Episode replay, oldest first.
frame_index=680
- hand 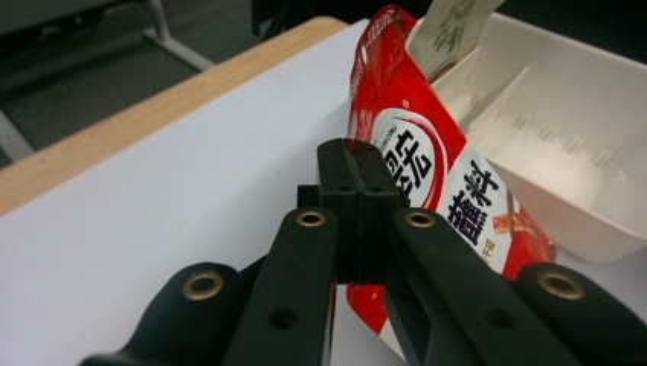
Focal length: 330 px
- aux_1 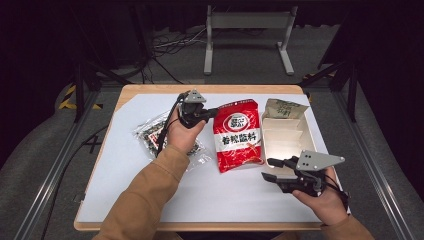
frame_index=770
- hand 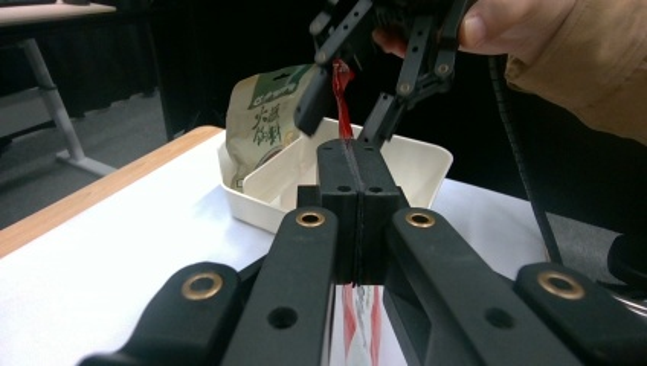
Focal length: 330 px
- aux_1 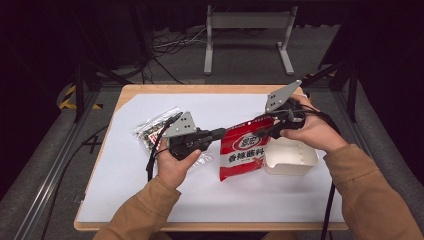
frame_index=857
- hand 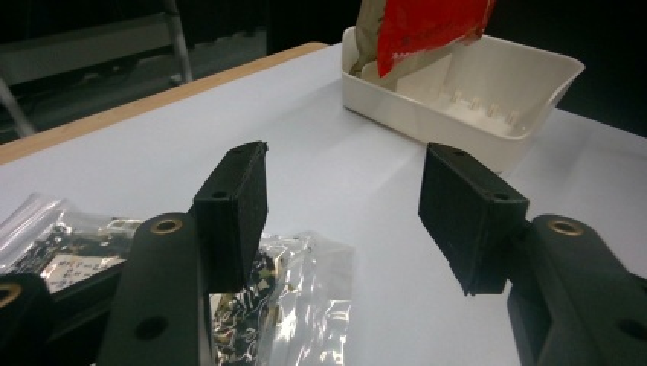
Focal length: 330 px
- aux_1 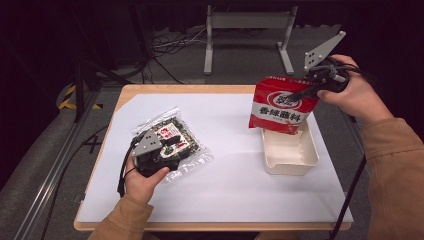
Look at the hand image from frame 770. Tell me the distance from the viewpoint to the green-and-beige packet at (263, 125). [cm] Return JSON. {"estimate_cm": 37.6}
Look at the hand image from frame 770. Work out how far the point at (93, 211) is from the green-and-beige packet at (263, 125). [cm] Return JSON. {"estimate_cm": 23.1}
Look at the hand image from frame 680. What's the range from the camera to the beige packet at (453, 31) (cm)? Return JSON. {"estimate_cm": 28.0}
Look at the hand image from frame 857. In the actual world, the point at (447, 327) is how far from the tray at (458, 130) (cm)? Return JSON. {"estimate_cm": 19.3}
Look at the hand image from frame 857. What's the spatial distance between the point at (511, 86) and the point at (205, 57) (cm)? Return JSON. {"estimate_cm": 217.7}
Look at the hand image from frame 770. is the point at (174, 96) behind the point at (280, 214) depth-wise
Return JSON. {"estimate": true}
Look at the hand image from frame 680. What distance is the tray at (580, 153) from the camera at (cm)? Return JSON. {"estimate_cm": 32.1}
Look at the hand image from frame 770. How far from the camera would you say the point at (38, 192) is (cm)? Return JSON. {"estimate_cm": 146.7}
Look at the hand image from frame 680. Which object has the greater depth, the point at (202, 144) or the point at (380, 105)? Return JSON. {"estimate": "point at (202, 144)"}
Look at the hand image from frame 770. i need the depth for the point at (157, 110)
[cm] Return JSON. {"estimate_cm": 223.2}
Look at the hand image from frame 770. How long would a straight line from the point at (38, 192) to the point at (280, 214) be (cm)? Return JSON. {"estimate_cm": 166.4}
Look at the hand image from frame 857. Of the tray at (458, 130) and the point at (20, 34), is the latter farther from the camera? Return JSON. {"estimate": true}
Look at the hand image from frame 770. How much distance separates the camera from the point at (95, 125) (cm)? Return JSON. {"estimate_cm": 198.5}
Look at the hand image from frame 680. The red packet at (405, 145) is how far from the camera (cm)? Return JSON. {"estimate_cm": 15.4}
